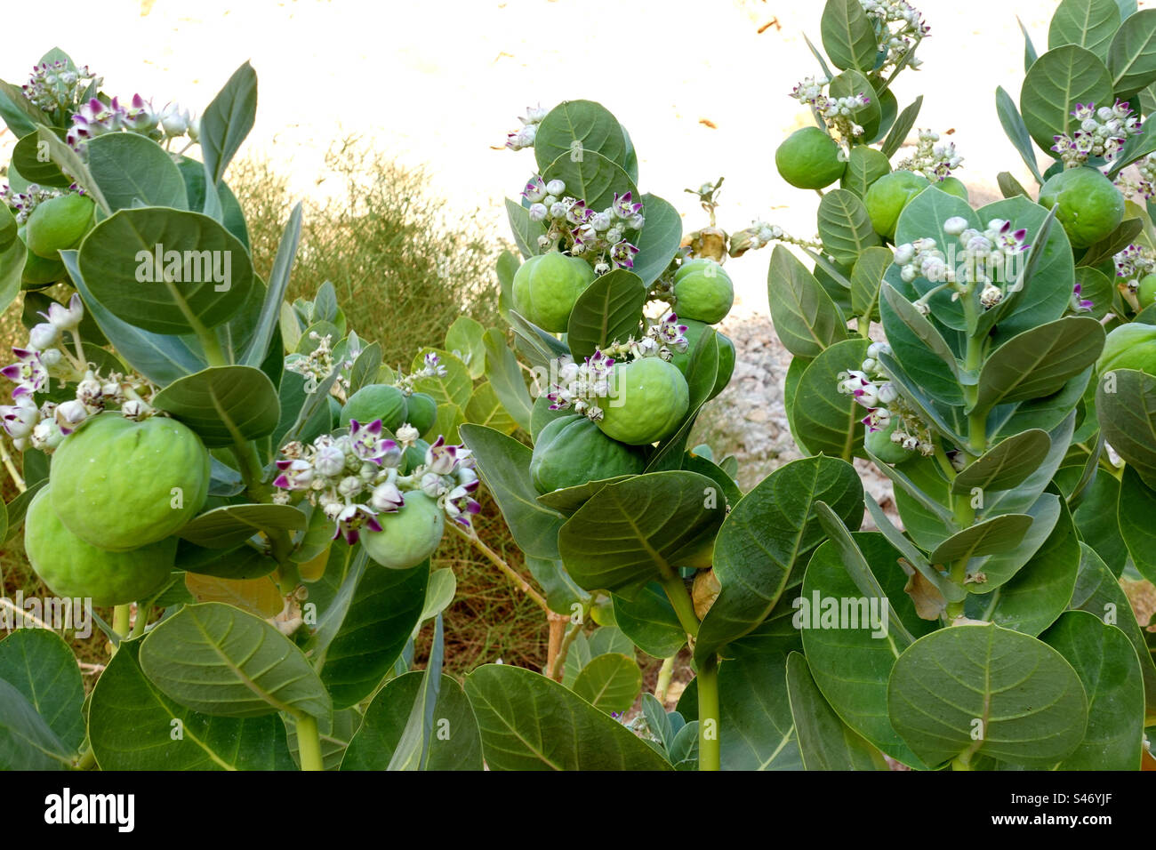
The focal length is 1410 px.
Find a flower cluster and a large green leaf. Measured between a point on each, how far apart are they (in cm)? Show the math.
Flower cluster: pixel (374, 477), depth ≈ 78.9 cm
Large green leaf: pixel (856, 637), depth ≈ 89.1 cm
Difference in the image plane ≈ 30.8 cm
Depth difference = 89.1 - 78.9 = 10.2 cm
Straight-line distance = √(difference in the image plane² + depth difference²) = √(30.8² + 10.2²) = 32.4 cm
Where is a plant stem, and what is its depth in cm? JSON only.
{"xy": [709, 715], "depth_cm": 92.8}
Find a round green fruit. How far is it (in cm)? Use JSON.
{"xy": [128, 480], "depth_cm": 73.5}
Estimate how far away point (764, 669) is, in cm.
98.4
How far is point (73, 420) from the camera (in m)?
0.77
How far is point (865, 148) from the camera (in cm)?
124.9
